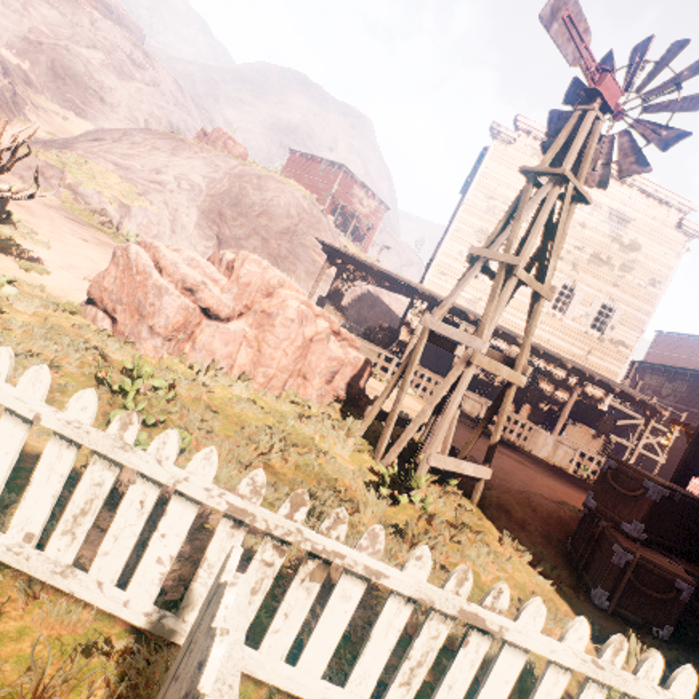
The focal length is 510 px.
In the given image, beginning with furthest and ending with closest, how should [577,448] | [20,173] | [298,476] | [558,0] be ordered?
[20,173] → [577,448] → [558,0] → [298,476]

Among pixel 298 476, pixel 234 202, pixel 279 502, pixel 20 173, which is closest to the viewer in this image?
pixel 279 502

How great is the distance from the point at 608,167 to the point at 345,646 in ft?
27.0

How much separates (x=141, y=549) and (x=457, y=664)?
2032 millimetres

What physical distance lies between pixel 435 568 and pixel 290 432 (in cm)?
268

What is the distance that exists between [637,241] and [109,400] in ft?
76.3

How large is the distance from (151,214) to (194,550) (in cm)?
3037

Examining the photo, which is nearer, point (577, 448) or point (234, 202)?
point (577, 448)

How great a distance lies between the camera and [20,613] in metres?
2.78

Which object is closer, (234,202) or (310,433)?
(310,433)

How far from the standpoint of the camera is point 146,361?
304 inches

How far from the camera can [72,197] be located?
88.8ft

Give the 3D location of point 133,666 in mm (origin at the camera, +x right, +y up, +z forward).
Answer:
(-1008, -1500, 2560)

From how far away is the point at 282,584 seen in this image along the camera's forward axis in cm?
398

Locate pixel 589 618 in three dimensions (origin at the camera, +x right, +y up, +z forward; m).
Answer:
(2.86, -3.19, 5.89)

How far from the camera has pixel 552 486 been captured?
13.7m

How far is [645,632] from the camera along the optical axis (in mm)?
6169

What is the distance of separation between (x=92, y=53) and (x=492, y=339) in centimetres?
6241

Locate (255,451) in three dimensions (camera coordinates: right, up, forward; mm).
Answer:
(-1080, -1199, 6212)

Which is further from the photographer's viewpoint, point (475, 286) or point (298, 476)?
point (475, 286)

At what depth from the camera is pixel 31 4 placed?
5855cm

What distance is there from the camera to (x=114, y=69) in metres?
63.0

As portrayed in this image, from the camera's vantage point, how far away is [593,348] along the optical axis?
886 inches
